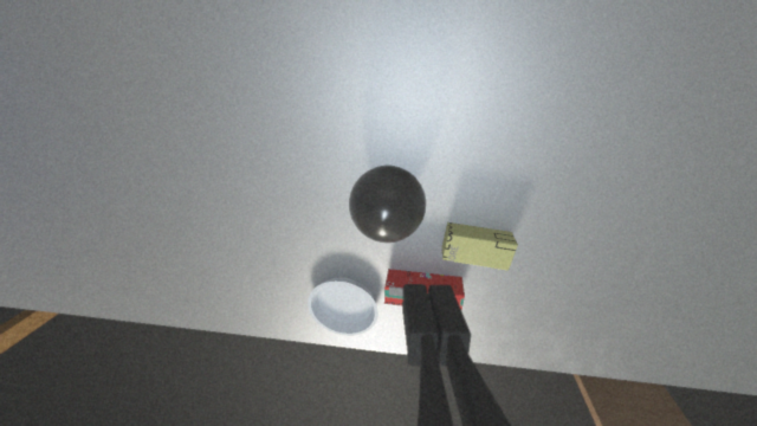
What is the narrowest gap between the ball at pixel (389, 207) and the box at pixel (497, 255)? ~0.03 meters.
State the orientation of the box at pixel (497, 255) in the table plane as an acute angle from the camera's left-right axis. ~5 degrees.
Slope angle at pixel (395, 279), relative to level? ~90 degrees.
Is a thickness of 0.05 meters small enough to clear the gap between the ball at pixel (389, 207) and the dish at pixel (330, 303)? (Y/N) Y.
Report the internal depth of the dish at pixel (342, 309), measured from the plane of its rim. ~0.01 meters.
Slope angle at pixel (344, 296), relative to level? ~0 degrees.
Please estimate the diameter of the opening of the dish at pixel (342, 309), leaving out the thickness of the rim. ~0.08 meters.
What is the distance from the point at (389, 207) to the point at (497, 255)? ~0.12 meters.
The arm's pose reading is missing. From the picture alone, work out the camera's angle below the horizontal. ~62 degrees.
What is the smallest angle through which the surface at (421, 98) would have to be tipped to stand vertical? ~90 degrees.
